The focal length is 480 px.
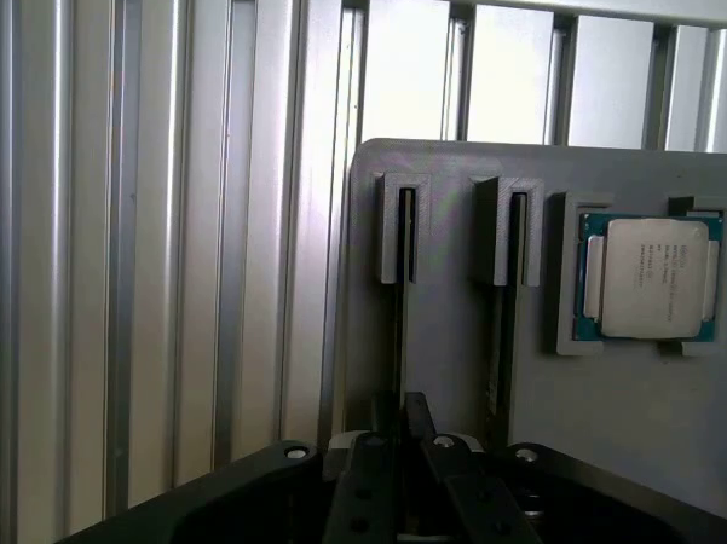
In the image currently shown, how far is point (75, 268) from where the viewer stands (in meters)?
0.172

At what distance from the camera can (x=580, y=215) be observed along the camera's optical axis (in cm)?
16.7

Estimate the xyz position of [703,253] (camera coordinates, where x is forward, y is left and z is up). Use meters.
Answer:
(0.167, -0.120, 0.007)

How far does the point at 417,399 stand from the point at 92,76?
159 mm

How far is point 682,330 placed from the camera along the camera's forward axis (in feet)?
0.554

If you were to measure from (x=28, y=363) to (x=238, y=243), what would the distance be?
8.9 cm

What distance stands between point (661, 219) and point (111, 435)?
0.214 metres

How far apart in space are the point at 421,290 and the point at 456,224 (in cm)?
2.7

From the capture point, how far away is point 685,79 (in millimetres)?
186

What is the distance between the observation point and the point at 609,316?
166mm

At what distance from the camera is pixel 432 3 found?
175mm

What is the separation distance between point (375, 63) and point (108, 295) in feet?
0.428

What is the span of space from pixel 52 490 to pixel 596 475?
18.6 cm

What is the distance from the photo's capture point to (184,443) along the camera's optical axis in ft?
0.587

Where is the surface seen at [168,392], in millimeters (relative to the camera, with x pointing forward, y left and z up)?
(178, 73, -45)

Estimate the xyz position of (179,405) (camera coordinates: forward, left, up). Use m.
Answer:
(0.178, 0.069, -0.050)

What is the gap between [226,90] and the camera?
0.172 m

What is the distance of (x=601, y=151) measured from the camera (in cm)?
17.7
